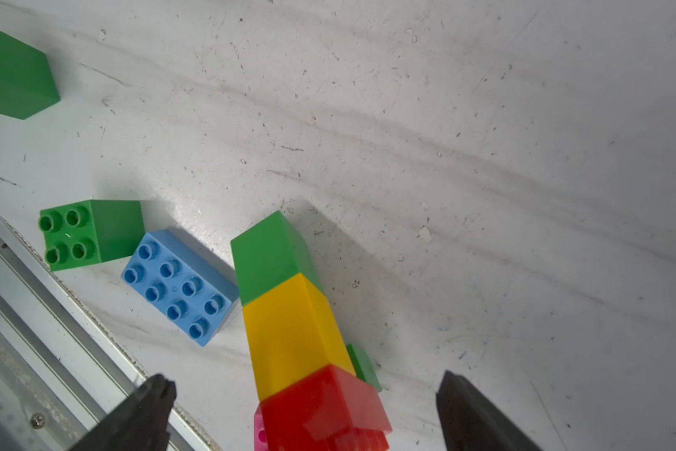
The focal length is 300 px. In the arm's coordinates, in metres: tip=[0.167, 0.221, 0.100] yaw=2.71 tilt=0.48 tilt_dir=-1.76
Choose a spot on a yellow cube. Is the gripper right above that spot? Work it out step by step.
Yellow cube: at (293, 332)
Spot straight below the gripper: (314, 372)
Error right in the picture ≈ -0.009 m
Error up in the picture ≈ 0.009 m
Picture right, in the arm's axes = (cos(yaw), sin(yaw)) = (cos(2.71), sin(2.71)) = (-0.908, 0.418)
Picture up, in the arm's axes = (-sin(yaw), cos(yaw)) = (-0.418, -0.908)
Move = error right × picture right + error up × picture up = -0.009 × (-0.908, 0.418) + 0.009 × (-0.418, -0.908) = (0.004, -0.012) m
New position = tip + move = (0.167, 0.221) + (0.004, -0.012) = (0.171, 0.209) m
Distance to move = √(0.004² + (-0.012)²) = 0.013 m
Lined up (within 0.02 m)? 0.013 < 0.02, so yes
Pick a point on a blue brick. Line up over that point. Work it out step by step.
Blue brick: at (177, 282)
Spot straight below the gripper: (314, 372)
Error right in the picture ≈ -0.084 m
Error up in the picture ≈ 0.017 m
Picture right, in the arm's axes = (cos(yaw), sin(yaw)) = (cos(2.71), sin(2.71)) = (-0.908, 0.418)
Picture up, in the arm's axes = (-sin(yaw), cos(yaw)) = (-0.418, -0.908)
Move = error right × picture right + error up × picture up = -0.084 × (-0.908, 0.418) + 0.017 × (-0.418, -0.908) = (0.069, -0.051) m
New position = tip + move = (0.167, 0.221) + (0.069, -0.051) = (0.236, 0.170) m
Distance to move = √(0.069² + (-0.051)²) = 0.086 m
Already lined up (within 0.02 m)? 0.086 ≥ 0.02, so no
